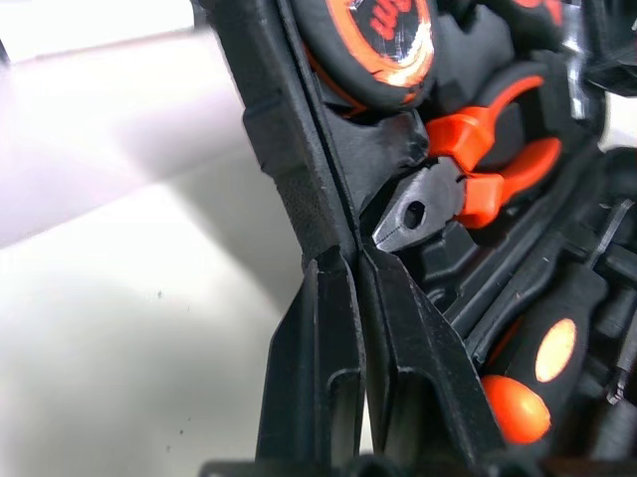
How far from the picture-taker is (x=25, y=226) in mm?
140

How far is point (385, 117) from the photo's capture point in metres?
0.111

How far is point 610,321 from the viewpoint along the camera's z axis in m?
0.133

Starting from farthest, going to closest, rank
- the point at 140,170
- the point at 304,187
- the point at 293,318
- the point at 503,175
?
the point at 140,170, the point at 503,175, the point at 304,187, the point at 293,318

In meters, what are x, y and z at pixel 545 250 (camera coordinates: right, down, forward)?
(0.082, 0.004, 0.140)

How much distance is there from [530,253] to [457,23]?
0.083 metres

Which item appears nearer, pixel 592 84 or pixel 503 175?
pixel 503 175

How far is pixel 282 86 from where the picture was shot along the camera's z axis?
8.6cm

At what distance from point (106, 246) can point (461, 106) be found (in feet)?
0.442

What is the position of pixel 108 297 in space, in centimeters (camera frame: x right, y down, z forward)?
(-6.9, 1.9, 12.9)

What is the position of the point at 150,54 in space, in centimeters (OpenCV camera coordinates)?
(-10.9, -12.1, 25.2)

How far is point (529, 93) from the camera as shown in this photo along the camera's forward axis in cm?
15.3

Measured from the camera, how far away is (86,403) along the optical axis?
0.111m

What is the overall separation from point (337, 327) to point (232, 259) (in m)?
0.091

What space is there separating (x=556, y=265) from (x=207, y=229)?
0.434ft

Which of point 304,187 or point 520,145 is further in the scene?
point 520,145

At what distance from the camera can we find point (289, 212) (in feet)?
0.325

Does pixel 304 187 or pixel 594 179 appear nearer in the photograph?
pixel 304 187

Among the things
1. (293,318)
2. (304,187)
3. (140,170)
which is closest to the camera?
(293,318)

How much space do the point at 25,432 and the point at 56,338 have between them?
0.026 metres

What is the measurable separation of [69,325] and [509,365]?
13.2 cm

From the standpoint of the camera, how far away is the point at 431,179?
113 millimetres

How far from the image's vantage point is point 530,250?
0.137 m
